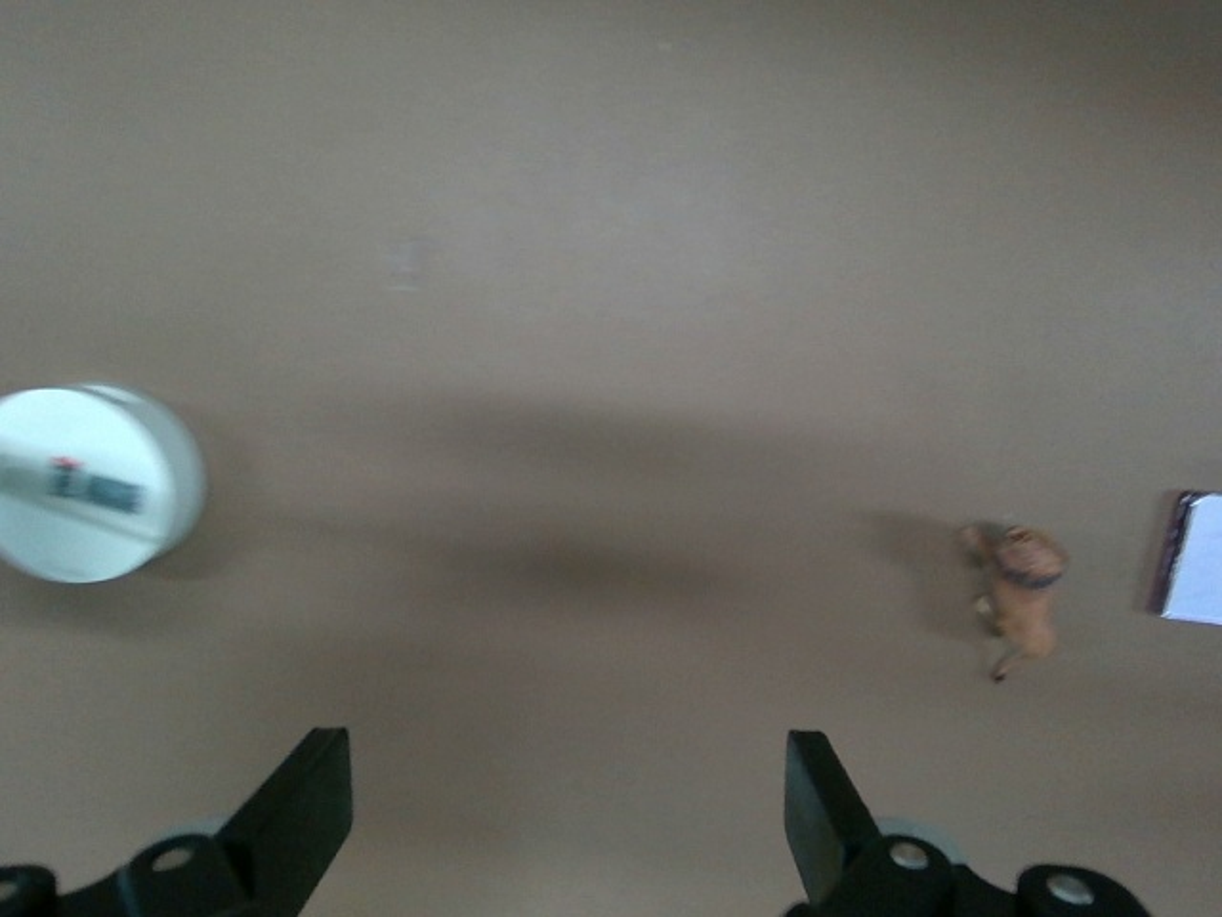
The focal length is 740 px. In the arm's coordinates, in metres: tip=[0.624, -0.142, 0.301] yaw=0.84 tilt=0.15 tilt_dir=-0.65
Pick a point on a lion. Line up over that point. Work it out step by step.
Lion: at (1022, 583)
Where the gripper would land: (594, 450)
Offset right in the picture ≈ 0.250 m
Offset up in the picture ≈ -0.072 m
Picture right, in the arm's axes = (cos(yaw), sin(yaw)) = (cos(0.84), sin(0.84)) = (0.667, 0.745)
Picture up, in the arm's axes = (-sin(yaw), cos(yaw)) = (-0.745, 0.667)
Move = offset right × picture right + offset up × picture up = 0.250 × (0.667, 0.745) + (-0.072) × (-0.745, 0.667) = (0.220, 0.138) m
Goal = tip + move = (0.624, -0.142) + (0.220, 0.138) = (0.844, -0.004) m
Length of the move = √(0.220² + 0.138²) = 0.260 m
Lined up before the move (within 0.02 m)? 0.260 ≥ 0.02, so no
